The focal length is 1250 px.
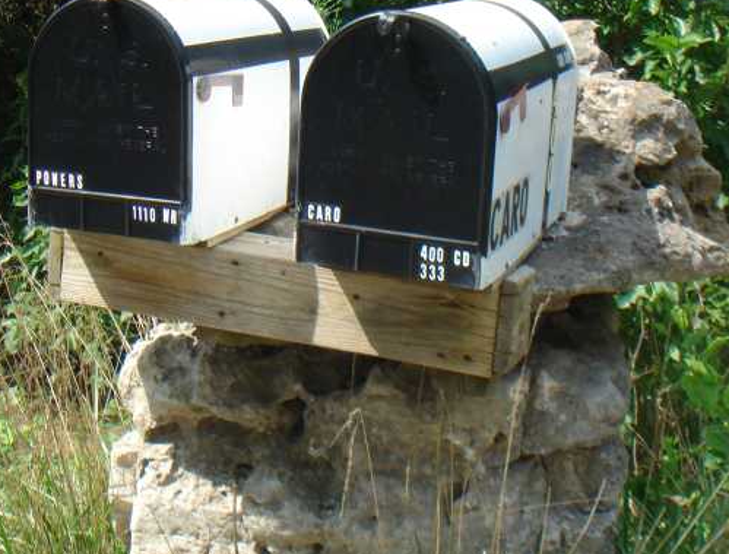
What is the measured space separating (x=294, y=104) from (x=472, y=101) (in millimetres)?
791

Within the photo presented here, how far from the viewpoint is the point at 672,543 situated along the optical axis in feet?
10.4

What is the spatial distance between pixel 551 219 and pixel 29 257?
311 centimetres

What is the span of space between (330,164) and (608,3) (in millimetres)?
2838

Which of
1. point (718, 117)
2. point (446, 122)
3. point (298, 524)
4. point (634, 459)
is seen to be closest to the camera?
point (446, 122)

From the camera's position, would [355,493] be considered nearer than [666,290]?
Yes

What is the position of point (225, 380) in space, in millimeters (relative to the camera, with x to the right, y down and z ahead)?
(-341, 255, 3076)

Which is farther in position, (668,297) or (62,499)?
(668,297)

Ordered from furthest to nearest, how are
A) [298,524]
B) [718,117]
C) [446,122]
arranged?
[718,117], [298,524], [446,122]

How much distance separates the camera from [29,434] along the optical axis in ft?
12.1

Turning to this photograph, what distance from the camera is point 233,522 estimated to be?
3011 millimetres

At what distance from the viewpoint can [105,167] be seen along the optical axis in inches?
108

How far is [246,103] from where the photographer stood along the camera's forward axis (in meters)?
2.90

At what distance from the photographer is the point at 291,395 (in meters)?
3.08

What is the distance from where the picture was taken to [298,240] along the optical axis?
2617 millimetres

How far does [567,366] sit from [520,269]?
44 cm

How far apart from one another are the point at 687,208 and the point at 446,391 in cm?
99

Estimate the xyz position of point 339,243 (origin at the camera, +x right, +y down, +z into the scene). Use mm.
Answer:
(-51, -69, 2578)

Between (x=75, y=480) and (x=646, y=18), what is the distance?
2.83 m

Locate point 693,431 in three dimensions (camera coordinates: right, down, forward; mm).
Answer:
(1071, 505, 4112)

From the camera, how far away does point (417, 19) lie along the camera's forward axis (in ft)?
8.03

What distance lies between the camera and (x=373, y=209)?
2.54 m

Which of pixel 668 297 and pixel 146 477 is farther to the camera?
pixel 668 297
